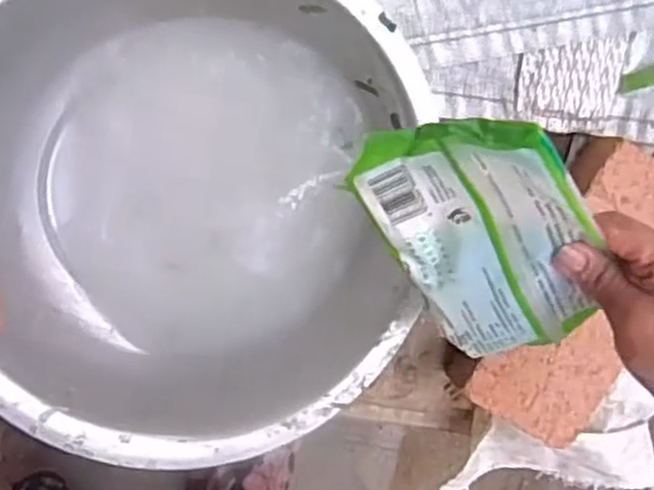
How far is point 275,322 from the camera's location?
54.7 cm

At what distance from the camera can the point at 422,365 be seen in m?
0.625

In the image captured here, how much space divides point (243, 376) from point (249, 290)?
0.201ft

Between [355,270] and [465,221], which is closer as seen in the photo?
[465,221]

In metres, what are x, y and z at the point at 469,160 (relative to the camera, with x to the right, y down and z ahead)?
(0.071, -0.042, 0.374)

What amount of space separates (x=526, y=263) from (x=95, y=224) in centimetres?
29.7

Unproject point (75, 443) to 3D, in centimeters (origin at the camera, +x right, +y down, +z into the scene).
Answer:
(-14.5, 11.5, 44.4)

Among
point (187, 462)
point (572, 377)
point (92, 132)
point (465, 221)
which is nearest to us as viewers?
point (465, 221)

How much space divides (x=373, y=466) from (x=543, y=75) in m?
0.808

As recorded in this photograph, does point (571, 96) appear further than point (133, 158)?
Yes

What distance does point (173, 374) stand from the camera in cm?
53.4

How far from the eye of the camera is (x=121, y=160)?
1.736ft

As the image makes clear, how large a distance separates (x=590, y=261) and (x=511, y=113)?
232 mm

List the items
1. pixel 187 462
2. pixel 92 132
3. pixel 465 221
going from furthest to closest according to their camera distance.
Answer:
1. pixel 92 132
2. pixel 187 462
3. pixel 465 221

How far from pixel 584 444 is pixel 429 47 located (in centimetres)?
37.0

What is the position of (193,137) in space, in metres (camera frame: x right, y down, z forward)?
(-0.093, -0.075, 0.532)

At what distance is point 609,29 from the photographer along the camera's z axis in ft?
1.945

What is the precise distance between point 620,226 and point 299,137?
23.7 cm

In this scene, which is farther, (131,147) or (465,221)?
(131,147)

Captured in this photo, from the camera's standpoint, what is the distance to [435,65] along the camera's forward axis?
587 millimetres

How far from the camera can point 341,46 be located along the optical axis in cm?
51.4

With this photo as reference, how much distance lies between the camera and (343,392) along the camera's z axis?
50.0cm

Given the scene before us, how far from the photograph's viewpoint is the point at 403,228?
1.355 feet
